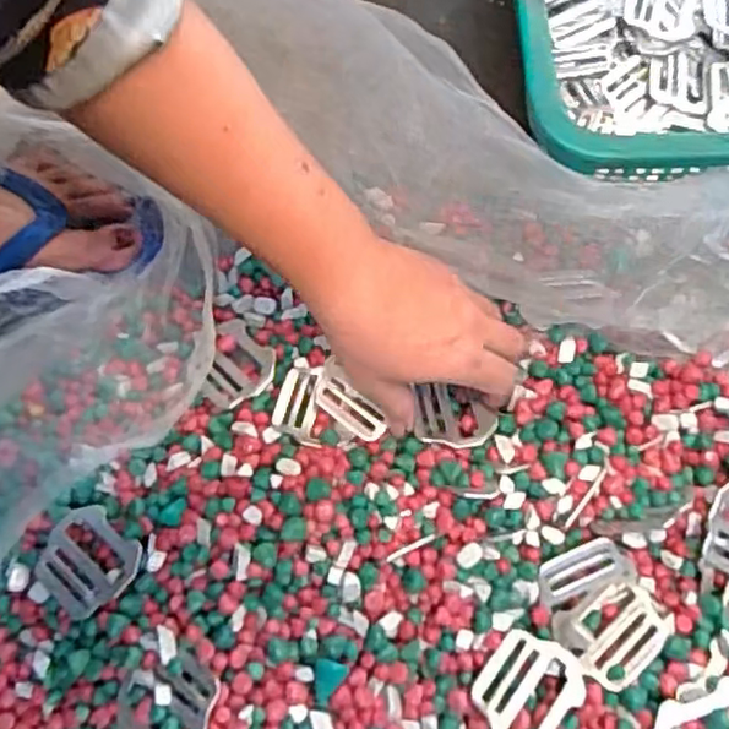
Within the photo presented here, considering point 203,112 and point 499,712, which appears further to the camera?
point 499,712

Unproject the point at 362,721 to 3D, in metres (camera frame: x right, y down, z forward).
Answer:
(-0.001, 0.176, 0.412)

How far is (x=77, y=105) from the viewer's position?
323 millimetres

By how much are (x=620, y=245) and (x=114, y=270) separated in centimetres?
33.5

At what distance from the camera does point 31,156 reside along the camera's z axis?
0.53 m

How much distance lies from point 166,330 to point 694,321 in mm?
335

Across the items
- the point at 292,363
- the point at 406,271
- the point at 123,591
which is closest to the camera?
the point at 406,271

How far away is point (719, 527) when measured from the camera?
444 millimetres

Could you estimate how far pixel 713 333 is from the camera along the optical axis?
0.47m

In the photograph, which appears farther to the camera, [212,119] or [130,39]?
[212,119]

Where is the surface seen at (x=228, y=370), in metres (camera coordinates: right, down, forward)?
(-0.086, 0.003, 0.506)

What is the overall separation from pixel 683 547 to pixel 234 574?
24.9 centimetres

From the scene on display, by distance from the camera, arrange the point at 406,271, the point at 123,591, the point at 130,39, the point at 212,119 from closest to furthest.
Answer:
the point at 130,39 < the point at 212,119 < the point at 406,271 < the point at 123,591

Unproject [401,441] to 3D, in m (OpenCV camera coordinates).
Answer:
(0.021, 0.044, 0.467)

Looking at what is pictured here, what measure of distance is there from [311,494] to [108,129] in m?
0.22

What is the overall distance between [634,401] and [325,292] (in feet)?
0.66

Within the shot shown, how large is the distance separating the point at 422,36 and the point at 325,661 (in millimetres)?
360

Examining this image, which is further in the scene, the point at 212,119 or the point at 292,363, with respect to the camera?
the point at 292,363

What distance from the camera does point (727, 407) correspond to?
0.46 m

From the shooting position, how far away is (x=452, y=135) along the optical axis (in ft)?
1.45

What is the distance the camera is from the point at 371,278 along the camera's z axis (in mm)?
385

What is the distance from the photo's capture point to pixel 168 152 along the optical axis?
33.8cm

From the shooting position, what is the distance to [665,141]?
0.44m
